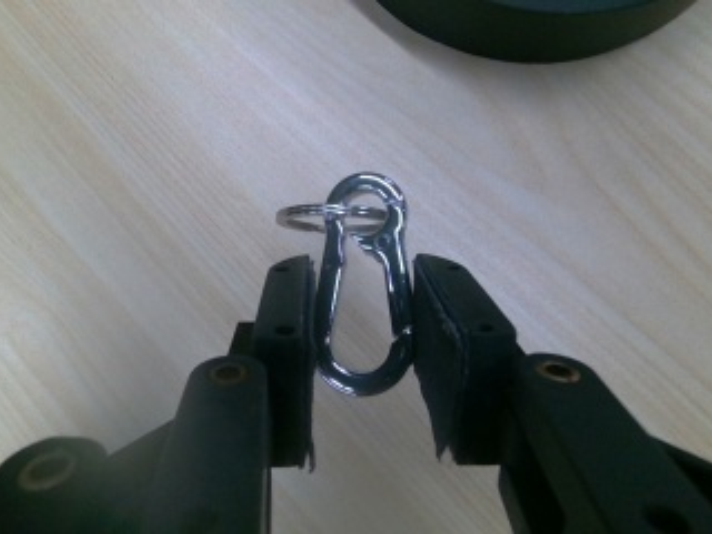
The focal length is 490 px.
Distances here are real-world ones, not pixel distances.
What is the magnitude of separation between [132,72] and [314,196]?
3.24 inches

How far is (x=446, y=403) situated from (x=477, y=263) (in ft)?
0.29

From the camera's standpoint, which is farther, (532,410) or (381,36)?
(381,36)

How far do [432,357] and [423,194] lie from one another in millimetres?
88

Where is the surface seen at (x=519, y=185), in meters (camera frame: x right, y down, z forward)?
(0.055, -0.027, 0.167)

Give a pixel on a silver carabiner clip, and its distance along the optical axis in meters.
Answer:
[363, 290], 0.164 meters

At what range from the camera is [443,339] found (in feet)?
0.27

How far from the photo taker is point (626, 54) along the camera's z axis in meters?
0.17

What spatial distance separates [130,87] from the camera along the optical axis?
0.557ft

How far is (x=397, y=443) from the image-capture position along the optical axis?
16.1cm

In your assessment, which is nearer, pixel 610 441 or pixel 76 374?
pixel 610 441

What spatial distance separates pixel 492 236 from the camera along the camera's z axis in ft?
0.54

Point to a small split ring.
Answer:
(317, 214)

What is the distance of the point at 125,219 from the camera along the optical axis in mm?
166

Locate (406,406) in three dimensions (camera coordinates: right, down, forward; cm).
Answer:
(1.6, 4.6, 16.2)

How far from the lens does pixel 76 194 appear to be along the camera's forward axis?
0.547 feet

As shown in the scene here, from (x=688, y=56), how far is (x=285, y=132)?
0.14 meters

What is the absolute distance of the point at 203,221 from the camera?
166 mm

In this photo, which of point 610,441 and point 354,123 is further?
point 354,123
